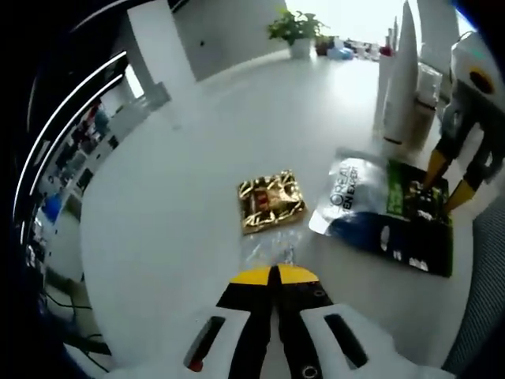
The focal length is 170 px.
[request] How far is the tall white bottle at (395, 110) from where the picture was taken? A rough figure will do.
[reply] About 4 in
[request] How long would a straight line from the tall white bottle at (395, 110) to the gold packet at (271, 200) be? A rough figure will do.
[reply] About 6 in
[request] Give the depth of the gold packet at (271, 200) relative to the camera. A rough figure will do.
[reply] About 6 in
[request] The gold packet at (271, 200) less wide than 3.8 in?
[reply] Yes
